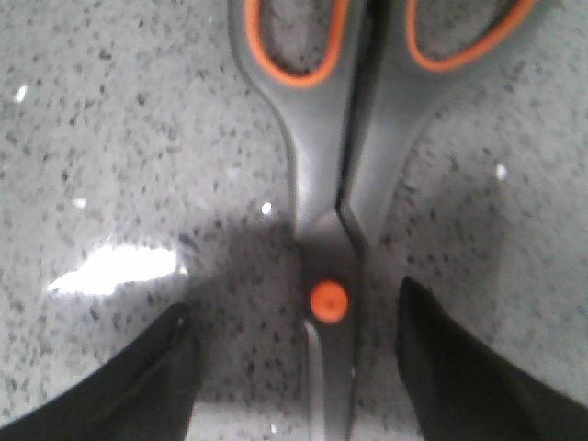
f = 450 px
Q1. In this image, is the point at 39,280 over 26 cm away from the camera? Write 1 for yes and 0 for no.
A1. 0

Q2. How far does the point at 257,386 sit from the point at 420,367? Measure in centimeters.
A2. 4.9 cm

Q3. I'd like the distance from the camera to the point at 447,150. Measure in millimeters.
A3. 121 mm

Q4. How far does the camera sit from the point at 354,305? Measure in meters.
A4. 0.122 m

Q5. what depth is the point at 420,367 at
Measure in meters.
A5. 0.101 m

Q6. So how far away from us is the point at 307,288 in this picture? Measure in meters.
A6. 0.121 m

